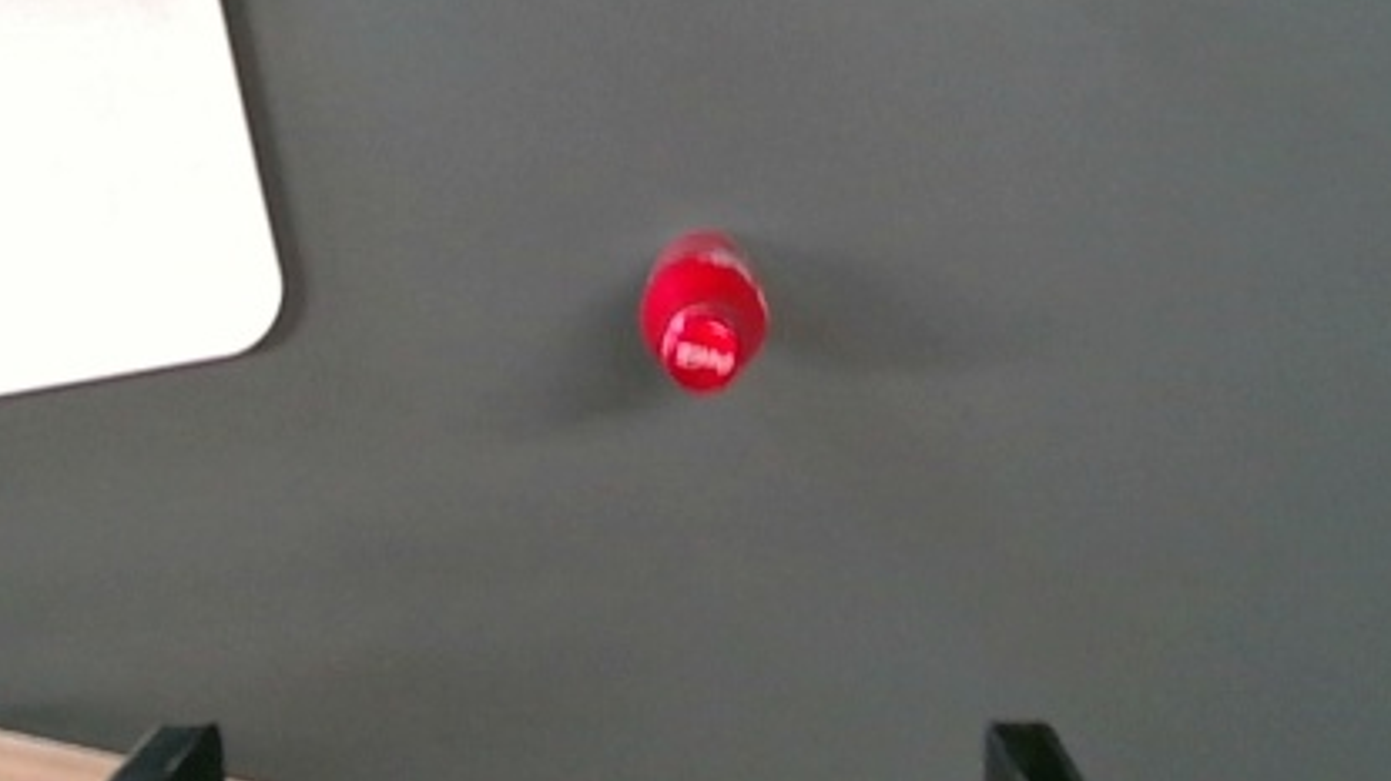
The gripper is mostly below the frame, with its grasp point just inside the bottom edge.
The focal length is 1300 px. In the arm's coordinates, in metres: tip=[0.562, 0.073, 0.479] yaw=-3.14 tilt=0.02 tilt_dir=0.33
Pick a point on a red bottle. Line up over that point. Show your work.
Red bottle: pixel (705, 310)
Spot straight below the gripper: (663, 339)
Error right in the image ~ 0.015 m
Error up in the image ~ 0.010 m
Image right, in the arm's axes = (cos(yaw), sin(yaw)) = (cos(-3.14), sin(-3.14)) = (-1.000, -0.002)
Image up, in the arm's axes = (-sin(yaw), cos(yaw)) = (0.002, -1.000)
Move = error right * image right + error up * image up = 0.015 * (-1.000, -0.002) + 0.010 * (0.002, -1.000) = (-0.015, -0.010) m
Target = tip + move = (0.562, 0.073) + (-0.015, -0.010) = (0.547, 0.063) m
Length of the move = sqrt((-0.015)**2 + (-0.010)**2) = 0.018 m
Lined up before moving (within 0.02 m)? 0.018 < 0.02, so yes
